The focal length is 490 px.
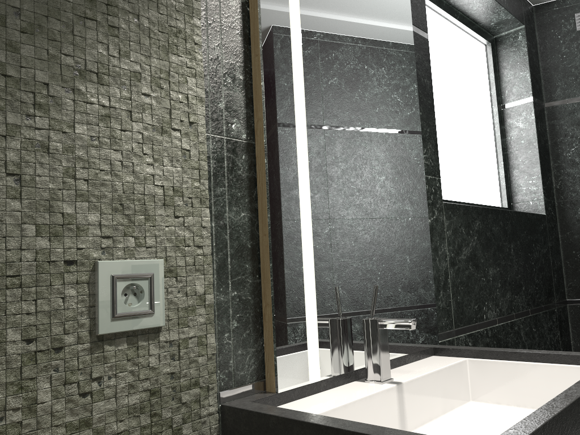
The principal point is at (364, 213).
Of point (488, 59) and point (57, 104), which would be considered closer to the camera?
point (57, 104)

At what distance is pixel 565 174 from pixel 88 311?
254cm

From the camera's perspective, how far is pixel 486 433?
120 cm

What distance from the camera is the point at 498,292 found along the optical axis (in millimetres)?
2094

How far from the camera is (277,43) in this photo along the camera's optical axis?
4.02 feet

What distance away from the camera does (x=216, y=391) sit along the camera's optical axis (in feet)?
3.37

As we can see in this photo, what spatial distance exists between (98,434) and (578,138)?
105 inches

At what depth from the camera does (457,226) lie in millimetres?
1902

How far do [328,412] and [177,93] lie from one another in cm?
74

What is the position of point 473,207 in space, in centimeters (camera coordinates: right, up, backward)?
(45, 3, -202)

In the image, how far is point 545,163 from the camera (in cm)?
275

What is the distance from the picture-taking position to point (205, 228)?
1056 millimetres

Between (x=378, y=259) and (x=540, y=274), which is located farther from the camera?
(x=540, y=274)

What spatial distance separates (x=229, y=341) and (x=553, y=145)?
232 centimetres

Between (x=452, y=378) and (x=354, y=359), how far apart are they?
0.32 metres

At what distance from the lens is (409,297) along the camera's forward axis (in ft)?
4.99

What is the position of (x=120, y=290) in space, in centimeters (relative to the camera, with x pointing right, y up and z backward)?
(-44, -14, -89)

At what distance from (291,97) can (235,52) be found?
6.6 inches

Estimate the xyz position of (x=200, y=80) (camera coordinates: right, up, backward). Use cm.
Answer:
(-36, 29, -109)

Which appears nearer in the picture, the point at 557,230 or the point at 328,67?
the point at 328,67

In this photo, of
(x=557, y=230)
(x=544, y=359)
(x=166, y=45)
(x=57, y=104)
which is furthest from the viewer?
(x=557, y=230)

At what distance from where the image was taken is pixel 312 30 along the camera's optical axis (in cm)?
133

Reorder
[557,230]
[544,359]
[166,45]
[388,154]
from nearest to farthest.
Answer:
[166,45]
[544,359]
[388,154]
[557,230]
